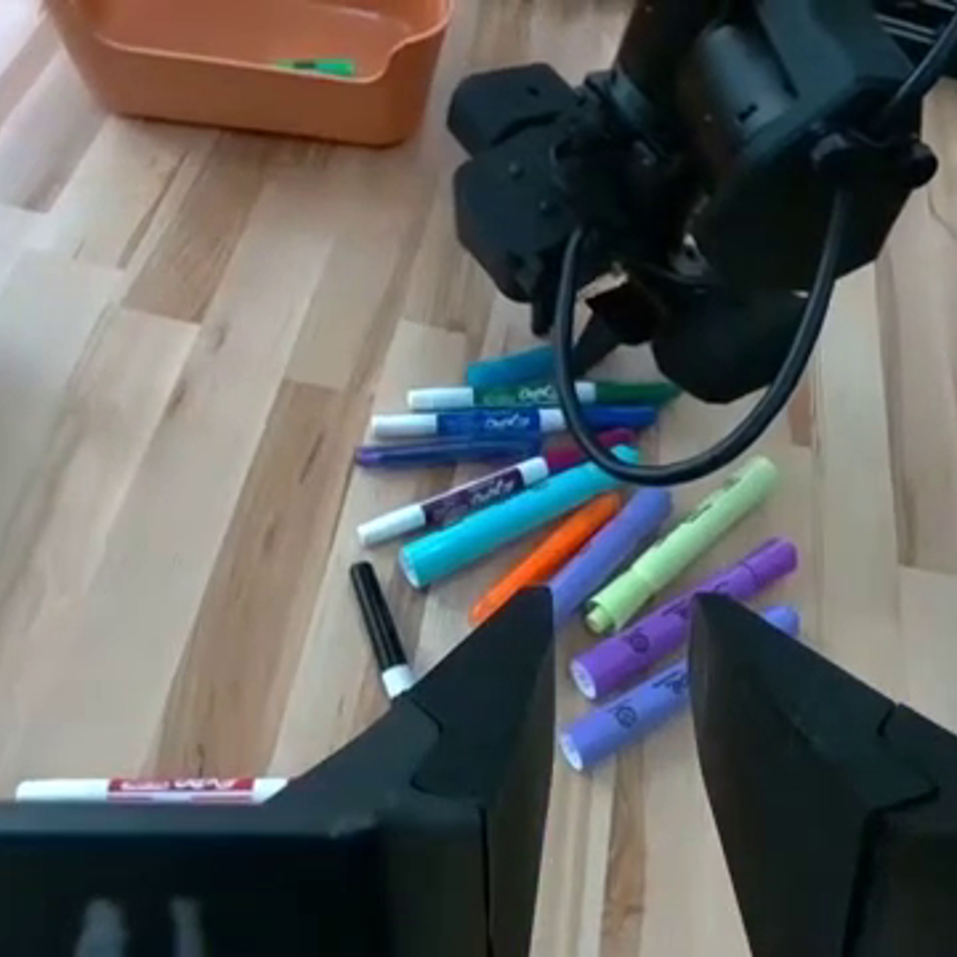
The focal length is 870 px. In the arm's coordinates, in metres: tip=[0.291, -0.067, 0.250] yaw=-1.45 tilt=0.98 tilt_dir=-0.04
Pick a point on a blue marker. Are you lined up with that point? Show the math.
Blue marker: at (450, 548)
Going straight down, the gripper lands at: (429, 923)
Gap right in the image ≈ -0.006 m (as if seen from straight overhead; perspective puts the point's pixel right of the landing spot)
Gap up in the image ≈ 0.139 m
Image right, in the arm's axes = (cos(yaw), sin(yaw)) = (cos(-1.45), sin(-1.45)) = (0.121, -0.993)
Image up, in the arm's axes = (-sin(yaw), cos(yaw)) = (0.993, 0.121)
Move = gap right · image right + gap up · image up = -0.006 · (0.121, -0.993) + 0.139 · (0.993, 0.121) = (0.137, 0.023) m
Target = tip + move = (0.291, -0.067) + (0.137, 0.023) = (0.428, -0.044) m
Length of the move = √(0.137² + 0.023²) = 0.139 m
Lined up (within 0.02 m)? 0.139 ≥ 0.02, so no
